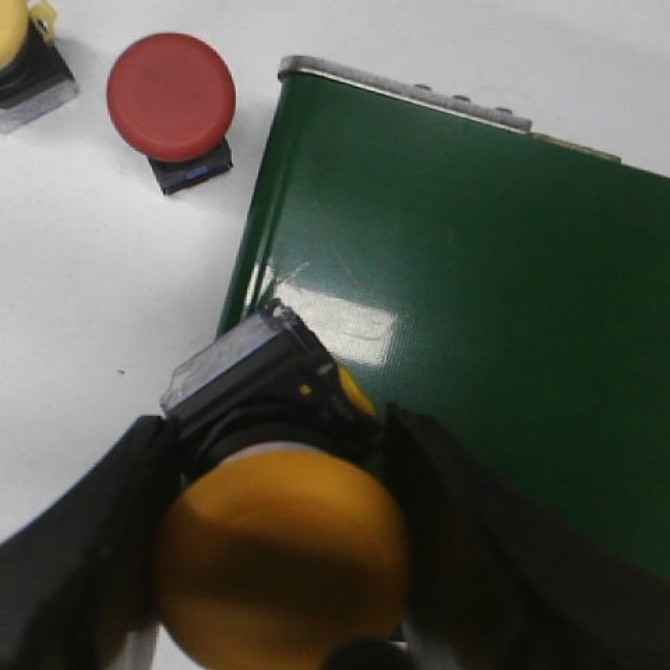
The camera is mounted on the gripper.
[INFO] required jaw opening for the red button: 1.5 in
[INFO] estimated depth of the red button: 8.1 in
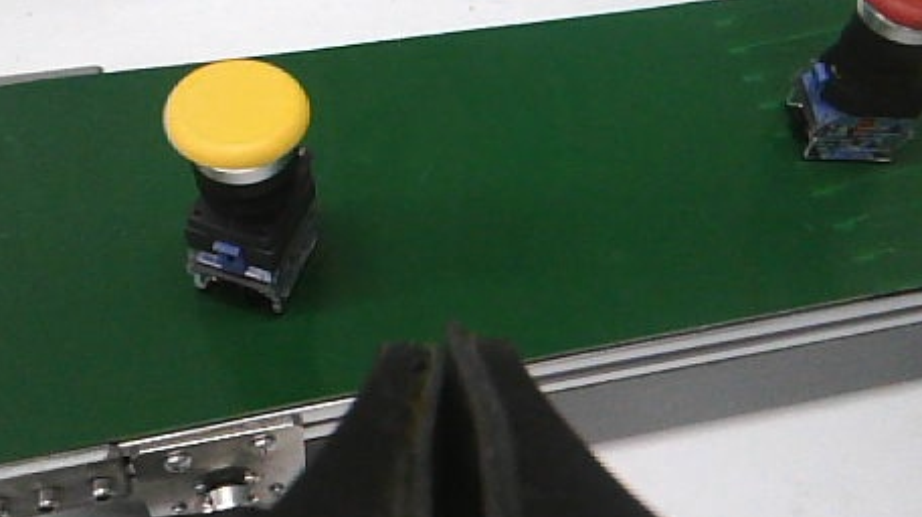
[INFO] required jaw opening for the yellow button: 1.5 in
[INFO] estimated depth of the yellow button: 10.1 in
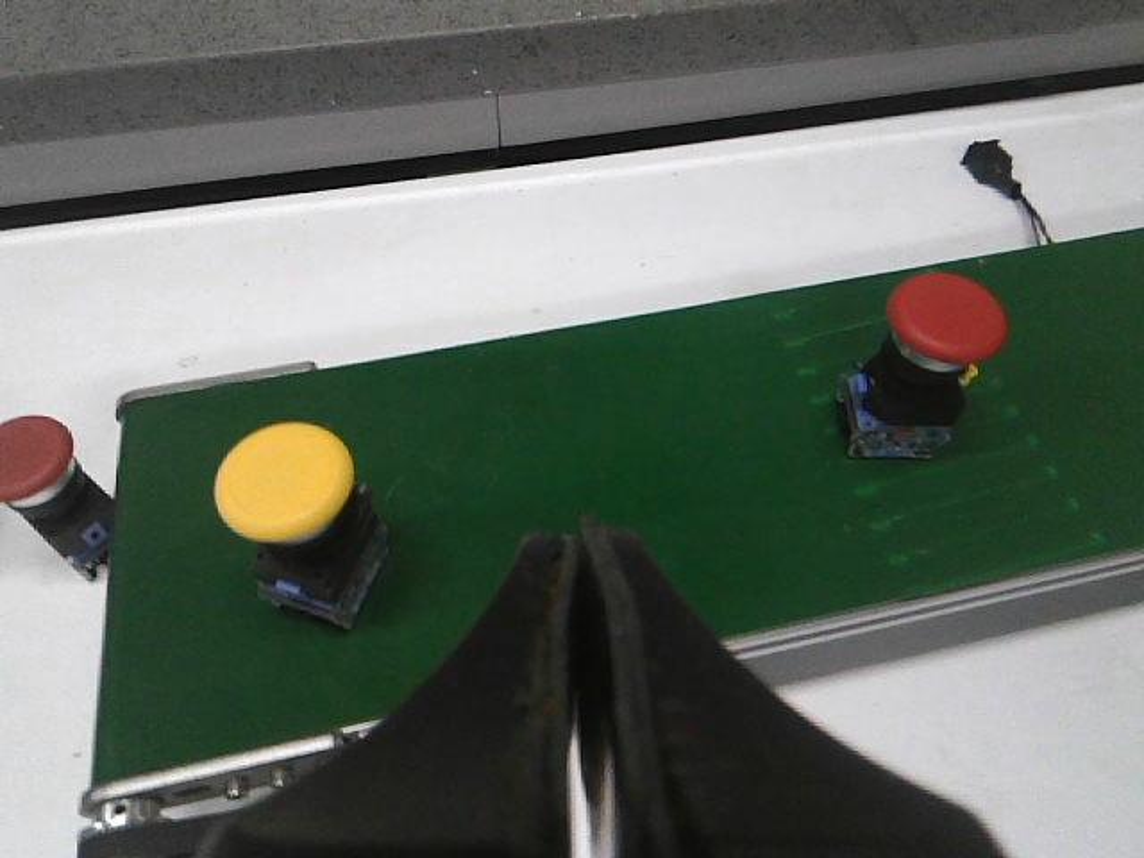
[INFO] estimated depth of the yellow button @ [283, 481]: 10.3 in
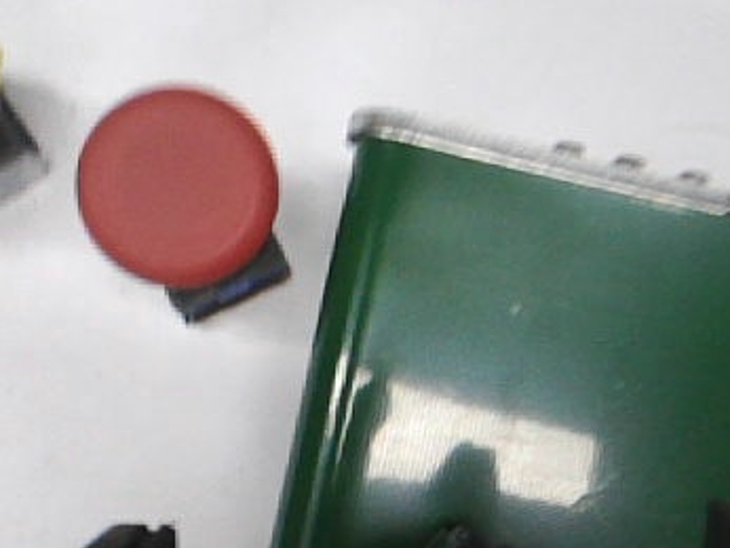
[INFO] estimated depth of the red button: 7.8 in
